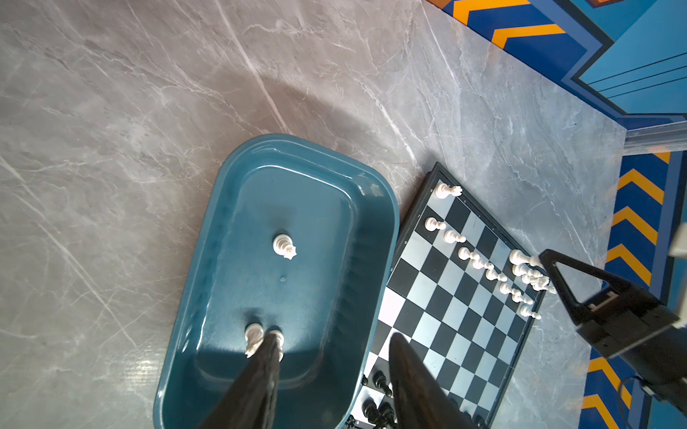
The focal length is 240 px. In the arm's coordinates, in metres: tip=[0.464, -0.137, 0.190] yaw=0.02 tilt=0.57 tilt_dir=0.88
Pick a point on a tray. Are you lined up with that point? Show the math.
Tray: pixel (375, 230)
Spot straight below the gripper: (269, 255)
Gap right in the image ≈ 0.104 m
Gap up in the image ≈ 0.024 m
Image right, in the arm's axes = (cos(yaw), sin(yaw)) = (cos(0.02), sin(0.02)) = (1.000, 0.020)
Image up, in the arm's axes = (-sin(yaw), cos(yaw)) = (-0.020, 1.000)
Move = gap right × image right + gap up × image up = 0.104 × (1.000, 0.020) + 0.024 × (-0.020, 1.000) = (0.104, 0.026) m
Goal = tip + move = (0.464, -0.137) + (0.104, 0.026) = (0.568, -0.111) m
Length of the move = √(0.104² + 0.026²) = 0.107 m
Lined up (within 0.02 m)? 0.107 ≥ 0.02, so no
